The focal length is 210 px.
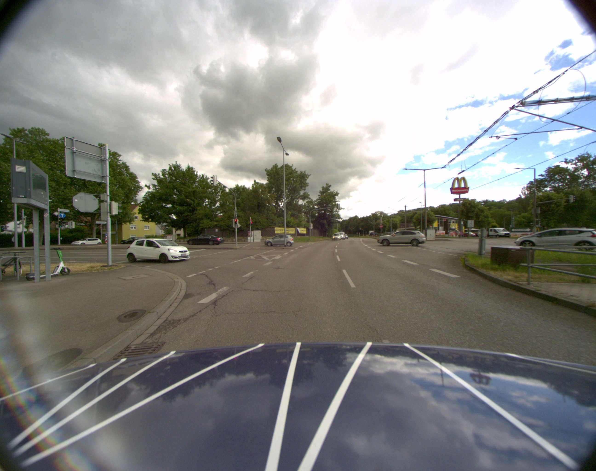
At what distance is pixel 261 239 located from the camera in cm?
3444

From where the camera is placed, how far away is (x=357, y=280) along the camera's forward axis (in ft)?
25.0

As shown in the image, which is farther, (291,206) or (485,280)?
(291,206)

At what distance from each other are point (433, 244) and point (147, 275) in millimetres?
28799

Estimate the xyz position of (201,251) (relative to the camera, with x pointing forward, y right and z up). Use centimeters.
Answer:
(2114, -986, -136)

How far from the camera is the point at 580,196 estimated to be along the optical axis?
3778cm

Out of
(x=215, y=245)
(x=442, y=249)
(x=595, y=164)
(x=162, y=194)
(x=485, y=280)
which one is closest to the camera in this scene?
(x=485, y=280)

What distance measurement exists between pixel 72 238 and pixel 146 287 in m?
59.0

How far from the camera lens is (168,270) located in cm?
1078

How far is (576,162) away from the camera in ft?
138

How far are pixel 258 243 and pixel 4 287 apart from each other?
25519mm

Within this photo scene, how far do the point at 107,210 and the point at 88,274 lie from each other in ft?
10.3

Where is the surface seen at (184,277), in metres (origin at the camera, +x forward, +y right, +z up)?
(8.81, -4.83, -1.67)

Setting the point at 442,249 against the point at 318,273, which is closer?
the point at 318,273

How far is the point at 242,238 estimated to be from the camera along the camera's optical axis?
113 ft

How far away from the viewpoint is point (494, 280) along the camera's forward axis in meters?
6.30

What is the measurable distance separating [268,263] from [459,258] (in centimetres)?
1102

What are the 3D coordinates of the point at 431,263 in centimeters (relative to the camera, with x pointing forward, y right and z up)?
(1061, 669, -132)

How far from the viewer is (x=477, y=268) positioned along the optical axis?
7.67 m

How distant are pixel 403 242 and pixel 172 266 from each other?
21258mm

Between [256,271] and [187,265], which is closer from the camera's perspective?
[256,271]

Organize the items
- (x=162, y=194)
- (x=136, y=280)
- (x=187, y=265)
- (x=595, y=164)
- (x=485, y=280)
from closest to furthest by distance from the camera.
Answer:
1. (x=485, y=280)
2. (x=136, y=280)
3. (x=187, y=265)
4. (x=162, y=194)
5. (x=595, y=164)

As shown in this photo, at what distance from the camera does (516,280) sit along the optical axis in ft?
20.1
